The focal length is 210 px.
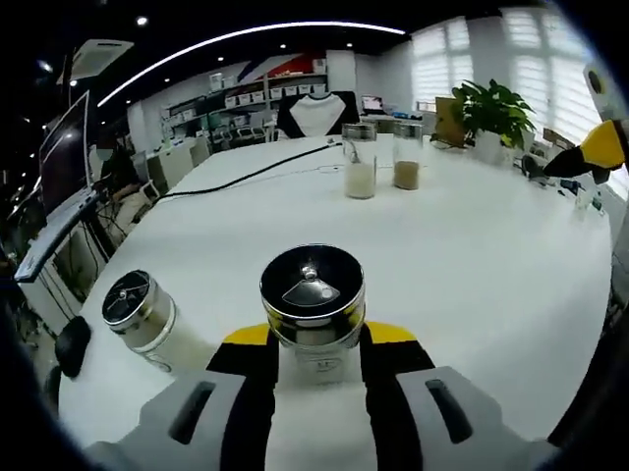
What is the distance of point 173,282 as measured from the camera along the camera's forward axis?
19.7 cm

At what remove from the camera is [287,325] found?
0.242ft

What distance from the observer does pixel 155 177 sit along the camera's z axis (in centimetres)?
249.0

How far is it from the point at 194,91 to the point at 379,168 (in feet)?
17.622

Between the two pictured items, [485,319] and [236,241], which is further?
[236,241]

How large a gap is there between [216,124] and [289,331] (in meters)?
3.767

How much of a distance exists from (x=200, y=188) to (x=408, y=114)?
3.565 metres

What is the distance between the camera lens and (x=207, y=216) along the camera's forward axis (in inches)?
12.85

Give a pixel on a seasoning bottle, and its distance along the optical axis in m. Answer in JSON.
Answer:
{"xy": [313, 294], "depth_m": 0.077}

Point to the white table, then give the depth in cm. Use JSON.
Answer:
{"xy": [472, 265], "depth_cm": 18.8}

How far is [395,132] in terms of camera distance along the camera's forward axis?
321 millimetres

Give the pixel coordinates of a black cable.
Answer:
(252, 175)

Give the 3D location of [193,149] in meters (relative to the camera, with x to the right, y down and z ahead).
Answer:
(-2.196, -1.447, 2.841)

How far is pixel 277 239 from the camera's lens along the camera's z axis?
25.5cm

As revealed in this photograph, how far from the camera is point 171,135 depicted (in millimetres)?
3828

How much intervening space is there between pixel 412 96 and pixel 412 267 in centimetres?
439.7

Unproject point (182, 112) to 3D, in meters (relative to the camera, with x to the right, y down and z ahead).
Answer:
(-3.364, -2.947, 3.516)

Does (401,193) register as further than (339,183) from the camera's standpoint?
No

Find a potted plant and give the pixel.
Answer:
(491, 110)

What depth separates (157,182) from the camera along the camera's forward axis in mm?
2539

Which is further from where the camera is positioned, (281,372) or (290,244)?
(290,244)
